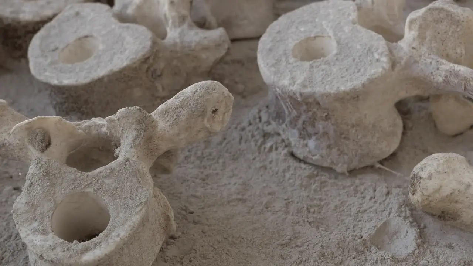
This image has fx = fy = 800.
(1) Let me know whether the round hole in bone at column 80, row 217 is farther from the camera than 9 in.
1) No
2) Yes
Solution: 2)
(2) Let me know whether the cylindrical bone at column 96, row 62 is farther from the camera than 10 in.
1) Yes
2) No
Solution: 1)
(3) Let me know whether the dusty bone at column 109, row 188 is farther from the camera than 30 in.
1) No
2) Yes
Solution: 1)
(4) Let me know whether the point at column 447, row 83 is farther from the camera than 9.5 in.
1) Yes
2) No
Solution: 1)
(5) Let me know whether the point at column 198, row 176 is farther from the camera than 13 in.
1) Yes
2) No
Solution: 1)
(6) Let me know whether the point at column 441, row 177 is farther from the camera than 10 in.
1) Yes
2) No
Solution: 1)
